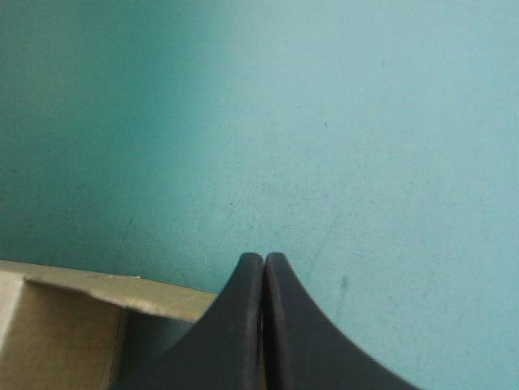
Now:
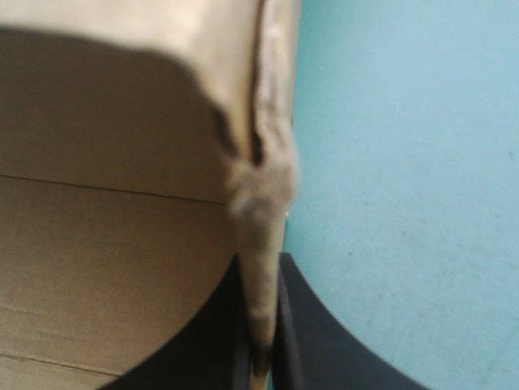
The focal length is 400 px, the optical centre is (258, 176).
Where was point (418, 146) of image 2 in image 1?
[269, 125]
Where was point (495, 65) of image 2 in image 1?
[318, 59]
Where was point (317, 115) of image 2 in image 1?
[200, 109]
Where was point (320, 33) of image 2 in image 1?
[196, 41]
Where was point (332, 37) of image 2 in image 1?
[205, 44]
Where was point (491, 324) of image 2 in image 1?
[315, 232]
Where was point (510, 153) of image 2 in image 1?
[326, 123]
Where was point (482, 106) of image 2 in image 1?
[310, 91]
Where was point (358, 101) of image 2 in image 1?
[228, 95]
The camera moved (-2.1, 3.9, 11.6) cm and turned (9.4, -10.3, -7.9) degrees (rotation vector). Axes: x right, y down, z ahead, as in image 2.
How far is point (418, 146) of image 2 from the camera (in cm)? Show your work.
Match in image 1: (269, 125)
Lens distortion: small
With the camera's turn undone = (269, 125) rotated by (-9.4, 10.3, 7.9) degrees = (344, 198)
Shift in x = 344 - 418 = -74 px
Pixels from centre = 344 - 258 = 86 px
Depth = (focal length × move right - pixels from centre × move ahead) / shift = (400 × (-2.1) - 86 × 11.6) / (-74) = (-840 - 997.6) / (-74) = -1837.6 / (-74) = 24.8 cm
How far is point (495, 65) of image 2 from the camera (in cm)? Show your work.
Match in image 1: (318, 59)
Lens distortion: small
With the camera's turn undone = (318, 59) rotated by (-9.4, 10.3, 7.9) degrees = (403, 138)
Shift in x = 403 - 495 = -92 px
Pixels from centre = 403 - 258 = 145 px
Depth = (focal length × move right - pixels from centre × move ahead) / shift = (400 × (-2.1) - 145 × 11.6) / (-92) = (-840 - 1682) / (-92) = -2522 / (-92) = 27.4 cm
